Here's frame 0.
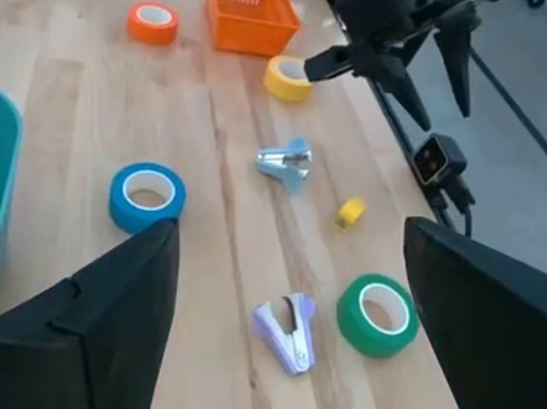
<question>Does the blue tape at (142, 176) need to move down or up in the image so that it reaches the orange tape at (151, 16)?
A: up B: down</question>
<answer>A</answer>
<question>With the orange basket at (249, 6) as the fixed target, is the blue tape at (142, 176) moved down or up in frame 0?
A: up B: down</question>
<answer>A</answer>
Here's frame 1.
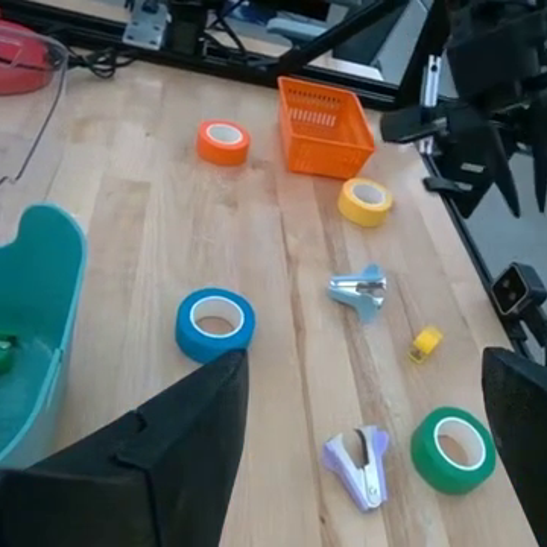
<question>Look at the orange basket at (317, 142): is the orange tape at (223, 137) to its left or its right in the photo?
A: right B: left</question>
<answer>B</answer>
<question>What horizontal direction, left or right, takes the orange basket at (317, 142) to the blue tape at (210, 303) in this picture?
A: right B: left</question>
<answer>B</answer>
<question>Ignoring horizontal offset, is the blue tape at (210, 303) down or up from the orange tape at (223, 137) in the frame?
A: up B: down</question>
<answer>B</answer>
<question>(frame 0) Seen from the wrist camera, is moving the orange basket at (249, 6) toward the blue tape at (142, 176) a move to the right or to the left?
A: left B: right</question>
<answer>A</answer>
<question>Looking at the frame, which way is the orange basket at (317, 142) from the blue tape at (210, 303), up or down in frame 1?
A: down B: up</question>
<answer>B</answer>
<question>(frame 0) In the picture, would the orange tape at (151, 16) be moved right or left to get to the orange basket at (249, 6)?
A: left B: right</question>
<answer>B</answer>
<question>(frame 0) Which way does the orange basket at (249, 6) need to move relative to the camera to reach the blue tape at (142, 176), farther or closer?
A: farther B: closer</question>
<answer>B</answer>
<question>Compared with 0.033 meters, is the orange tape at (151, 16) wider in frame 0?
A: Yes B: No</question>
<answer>A</answer>
